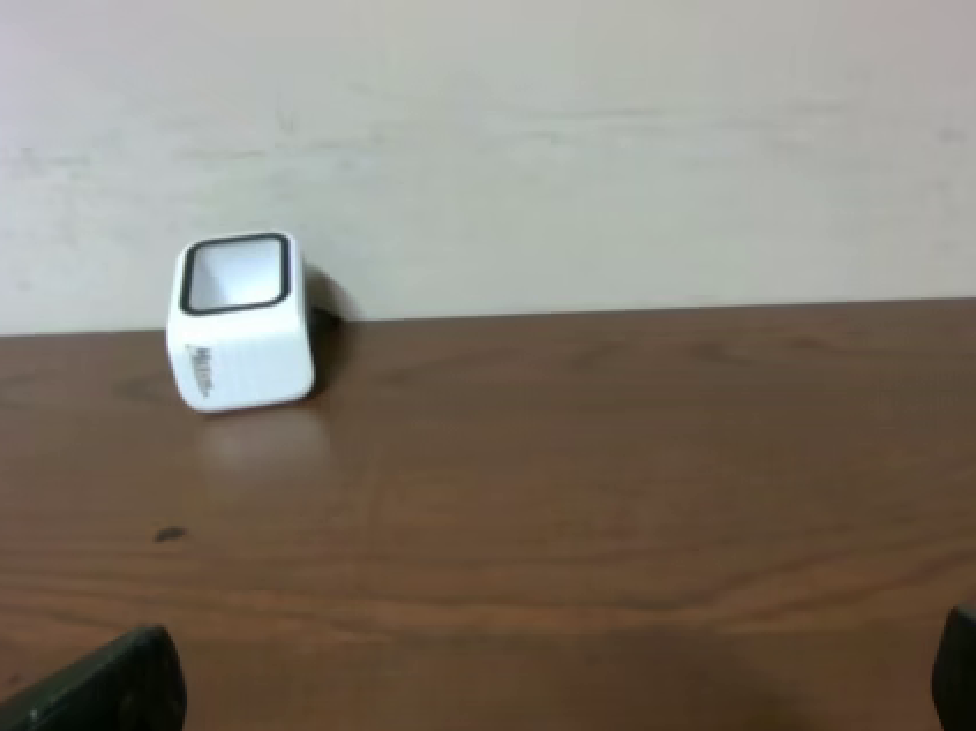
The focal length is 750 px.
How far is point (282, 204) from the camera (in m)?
0.567
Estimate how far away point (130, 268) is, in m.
0.598
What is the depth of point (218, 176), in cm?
55.7
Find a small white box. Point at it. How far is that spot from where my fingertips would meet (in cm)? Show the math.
Where the fingertips would meet: at (543, 687), depth ≈ 9.5 cm
Small white box: at (241, 314), depth ≈ 47.2 cm
Forward = object depth − fingertip depth = 47.2 − 9.5 = 37.7 cm
Right of the fingertips ≈ -19.2 cm
Down from the fingertips ≈ -9.6 cm
Distance = √(forward² + right² + down²) = √(37.7² + (-19.2)² + (-9.6)²) = 43.4 cm
